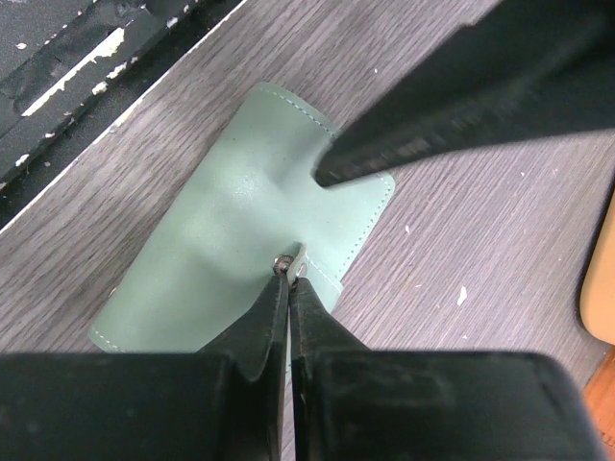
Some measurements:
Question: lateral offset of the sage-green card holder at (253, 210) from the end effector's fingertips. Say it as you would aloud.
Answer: Left eleven millimetres.

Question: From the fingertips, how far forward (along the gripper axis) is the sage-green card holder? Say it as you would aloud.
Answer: Seventeen millimetres.

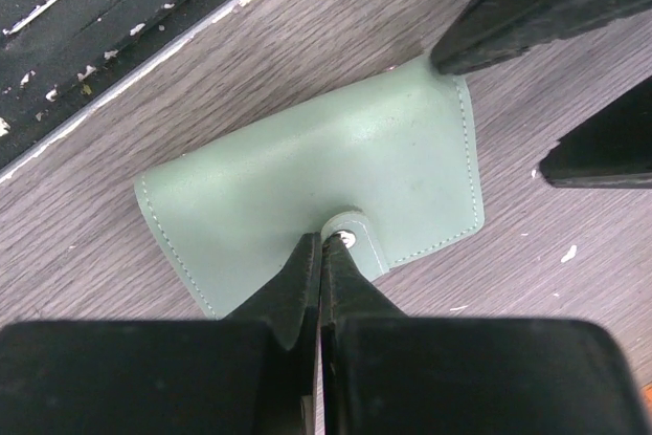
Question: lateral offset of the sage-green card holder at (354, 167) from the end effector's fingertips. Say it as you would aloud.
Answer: Right eleven millimetres.

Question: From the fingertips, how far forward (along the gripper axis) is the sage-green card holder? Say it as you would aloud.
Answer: Fourteen millimetres.

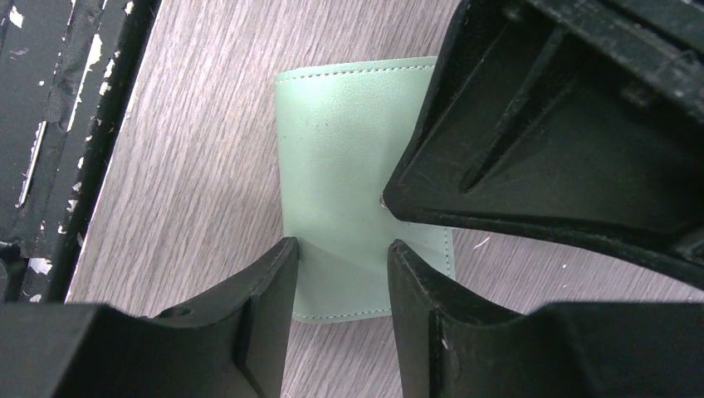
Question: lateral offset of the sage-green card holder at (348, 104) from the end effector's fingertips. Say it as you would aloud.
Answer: Right three millimetres.

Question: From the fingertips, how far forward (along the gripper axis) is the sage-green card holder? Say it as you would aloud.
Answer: Thirty-six millimetres.

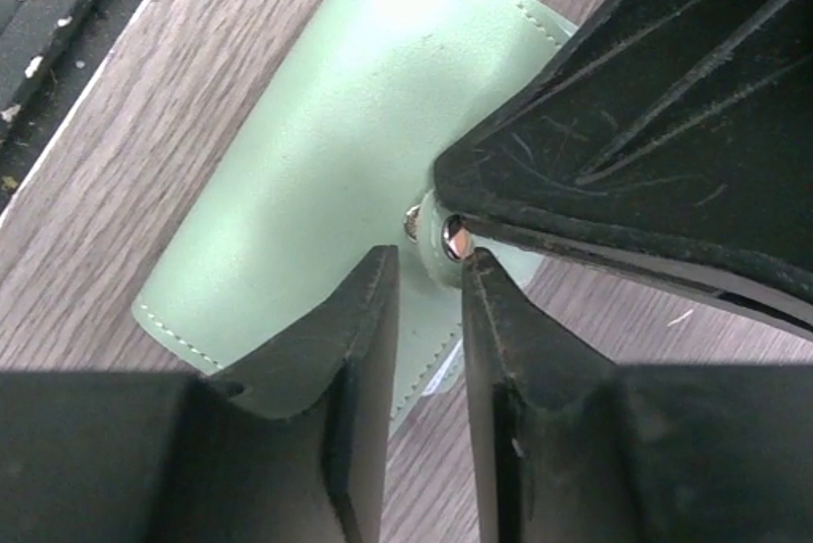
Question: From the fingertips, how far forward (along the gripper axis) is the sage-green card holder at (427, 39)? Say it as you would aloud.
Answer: Thirty-nine millimetres.

